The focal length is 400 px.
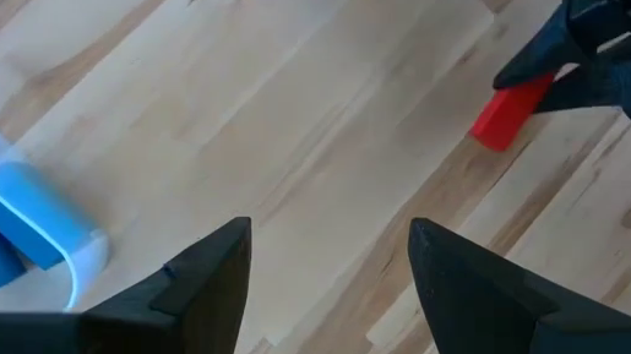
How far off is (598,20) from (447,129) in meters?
0.117

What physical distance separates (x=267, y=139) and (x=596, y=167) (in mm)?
265

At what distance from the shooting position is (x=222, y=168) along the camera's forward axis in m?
0.273

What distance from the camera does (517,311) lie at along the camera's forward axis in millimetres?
65

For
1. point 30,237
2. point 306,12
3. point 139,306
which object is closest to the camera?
point 139,306

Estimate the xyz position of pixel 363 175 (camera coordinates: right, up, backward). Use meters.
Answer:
(0.034, 0.001, -0.292)

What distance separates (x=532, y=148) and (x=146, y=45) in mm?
297

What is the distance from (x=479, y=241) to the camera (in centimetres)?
30.9

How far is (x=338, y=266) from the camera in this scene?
0.949 feet

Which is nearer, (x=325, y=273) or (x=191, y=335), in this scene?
(x=191, y=335)

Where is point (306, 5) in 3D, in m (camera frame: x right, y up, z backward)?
(-0.006, 0.123, -0.282)

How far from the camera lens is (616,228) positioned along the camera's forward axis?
331 mm

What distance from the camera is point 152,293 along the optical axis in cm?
6.4

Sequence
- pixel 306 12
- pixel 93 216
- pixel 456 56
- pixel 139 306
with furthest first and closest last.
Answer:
pixel 456 56
pixel 306 12
pixel 93 216
pixel 139 306

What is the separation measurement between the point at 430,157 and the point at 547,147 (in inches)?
3.88

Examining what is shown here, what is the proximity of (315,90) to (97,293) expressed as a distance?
8.01 inches

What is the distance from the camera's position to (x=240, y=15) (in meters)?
0.273

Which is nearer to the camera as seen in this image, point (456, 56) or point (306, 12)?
point (306, 12)

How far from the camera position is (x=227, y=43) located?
27.2 cm

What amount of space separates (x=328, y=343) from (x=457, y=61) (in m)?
0.231

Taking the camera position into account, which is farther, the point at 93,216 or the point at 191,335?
the point at 93,216

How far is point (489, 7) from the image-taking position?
30.8 cm

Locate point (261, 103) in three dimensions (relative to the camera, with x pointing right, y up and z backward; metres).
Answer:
(-0.038, 0.052, -0.277)
